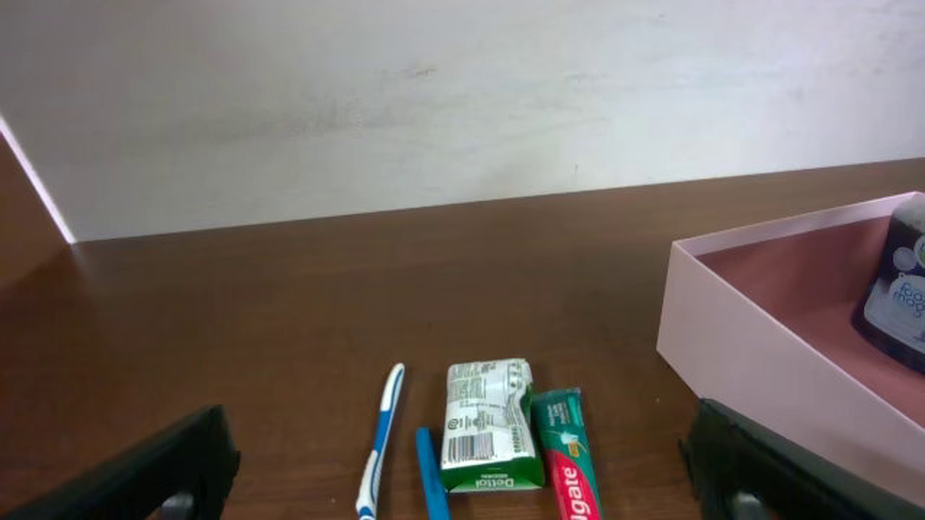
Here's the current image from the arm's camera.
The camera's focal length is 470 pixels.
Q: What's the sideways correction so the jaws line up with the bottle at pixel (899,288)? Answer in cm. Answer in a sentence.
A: That's 28.4 cm to the right.
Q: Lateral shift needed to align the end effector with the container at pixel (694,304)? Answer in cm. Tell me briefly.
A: From here, 14.4 cm to the right.
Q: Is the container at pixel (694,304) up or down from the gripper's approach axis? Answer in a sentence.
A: Go down.
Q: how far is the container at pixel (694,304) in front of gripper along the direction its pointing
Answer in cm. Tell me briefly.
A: 18.0 cm forward.
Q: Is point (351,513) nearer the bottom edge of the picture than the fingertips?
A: Yes.
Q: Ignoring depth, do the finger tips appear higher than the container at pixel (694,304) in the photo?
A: No.
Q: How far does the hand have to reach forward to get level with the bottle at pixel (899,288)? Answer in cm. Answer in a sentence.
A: The bottle at pixel (899,288) is 19.4 cm ahead.
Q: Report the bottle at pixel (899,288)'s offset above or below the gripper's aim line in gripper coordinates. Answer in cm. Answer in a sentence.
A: Move 7.6 cm down.
